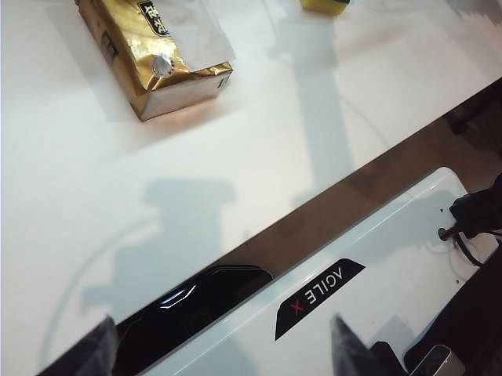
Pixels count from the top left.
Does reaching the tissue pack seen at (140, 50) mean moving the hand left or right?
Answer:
left
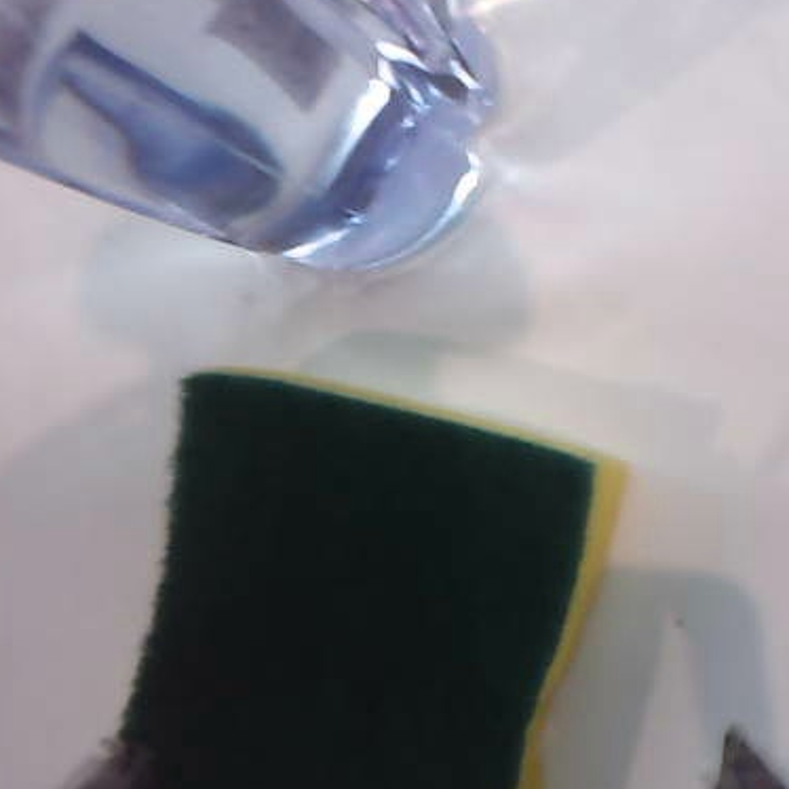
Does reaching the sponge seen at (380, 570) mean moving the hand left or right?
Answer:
left
